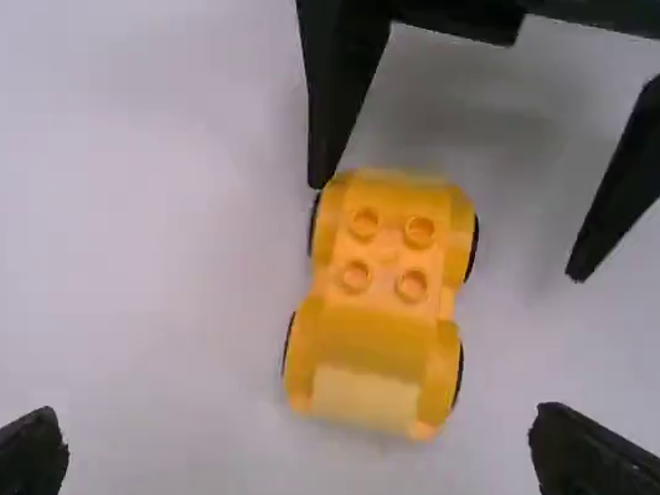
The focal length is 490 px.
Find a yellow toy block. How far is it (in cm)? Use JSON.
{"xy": [374, 354], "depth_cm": 14.8}
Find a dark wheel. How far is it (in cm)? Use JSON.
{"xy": [473, 252], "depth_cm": 17.1}
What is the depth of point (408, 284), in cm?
15.1
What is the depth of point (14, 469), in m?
0.078
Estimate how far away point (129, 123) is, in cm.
23.2
